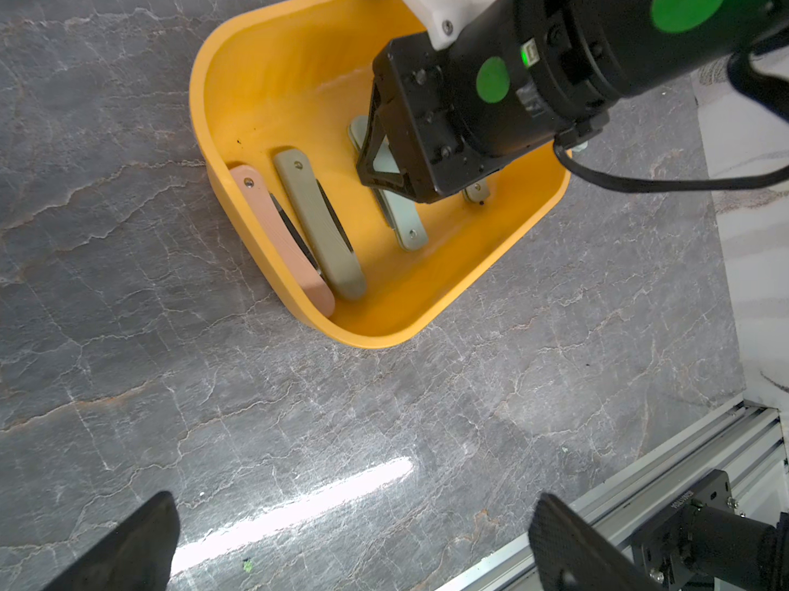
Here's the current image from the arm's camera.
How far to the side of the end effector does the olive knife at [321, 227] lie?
About 0.7 inches left.
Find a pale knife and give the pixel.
[406, 222]
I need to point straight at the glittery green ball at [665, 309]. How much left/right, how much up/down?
I can't tell, because I don't see any glittery green ball.
